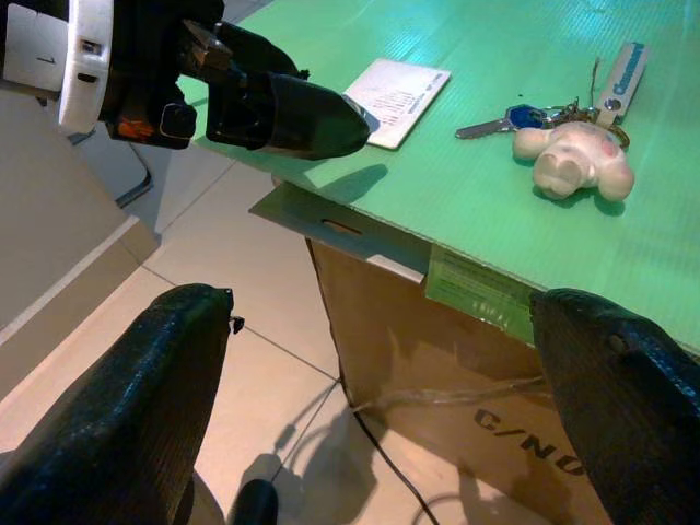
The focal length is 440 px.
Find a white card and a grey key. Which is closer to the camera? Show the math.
White card: pixel (395, 90), depth ≈ 25.0 cm
Grey key: pixel (523, 115), depth ≈ 22.6 cm
Depths: 22.6 < 25.0
Answer: grey key
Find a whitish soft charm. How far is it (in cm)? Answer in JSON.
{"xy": [580, 153], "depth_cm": 18.3}
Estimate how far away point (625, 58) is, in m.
0.242
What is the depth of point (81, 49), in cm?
12.7
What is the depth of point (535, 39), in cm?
27.1
